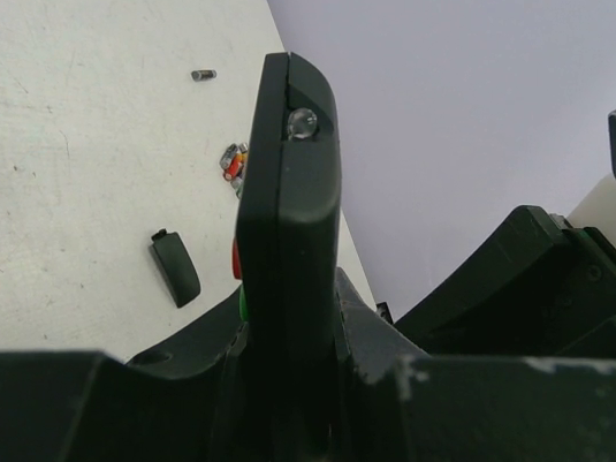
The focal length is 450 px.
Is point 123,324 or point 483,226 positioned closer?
point 123,324

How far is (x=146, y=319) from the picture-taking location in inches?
12.68

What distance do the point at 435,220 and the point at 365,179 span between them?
14.7 centimetres

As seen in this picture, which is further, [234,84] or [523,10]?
[523,10]

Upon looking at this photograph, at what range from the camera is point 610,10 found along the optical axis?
674mm

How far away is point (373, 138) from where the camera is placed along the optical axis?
819 millimetres

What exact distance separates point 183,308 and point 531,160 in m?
0.63

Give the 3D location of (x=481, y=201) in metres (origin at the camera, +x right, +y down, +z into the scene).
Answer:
(0.300, -0.052, 0.772)

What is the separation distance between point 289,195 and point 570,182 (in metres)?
0.79

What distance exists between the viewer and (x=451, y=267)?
80.1cm

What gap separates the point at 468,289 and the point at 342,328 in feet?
0.33

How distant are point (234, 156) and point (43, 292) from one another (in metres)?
0.28

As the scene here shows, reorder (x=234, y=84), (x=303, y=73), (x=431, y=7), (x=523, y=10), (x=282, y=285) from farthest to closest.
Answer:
(x=431, y=7) > (x=523, y=10) > (x=234, y=84) > (x=303, y=73) > (x=282, y=285)

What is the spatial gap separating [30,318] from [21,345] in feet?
0.05

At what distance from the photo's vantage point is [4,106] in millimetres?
271

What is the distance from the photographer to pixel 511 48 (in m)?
0.72

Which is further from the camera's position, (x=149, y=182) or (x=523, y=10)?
(x=523, y=10)

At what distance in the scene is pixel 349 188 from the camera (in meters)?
0.85

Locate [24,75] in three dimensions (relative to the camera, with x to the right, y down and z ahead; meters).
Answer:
(-0.183, -0.100, 0.292)

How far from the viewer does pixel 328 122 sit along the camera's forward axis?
0.08 m

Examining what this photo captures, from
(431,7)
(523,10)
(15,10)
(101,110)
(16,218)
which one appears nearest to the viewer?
(16,218)

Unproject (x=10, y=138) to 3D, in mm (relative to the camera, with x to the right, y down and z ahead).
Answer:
(-177, -55, 269)

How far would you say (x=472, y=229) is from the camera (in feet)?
2.57
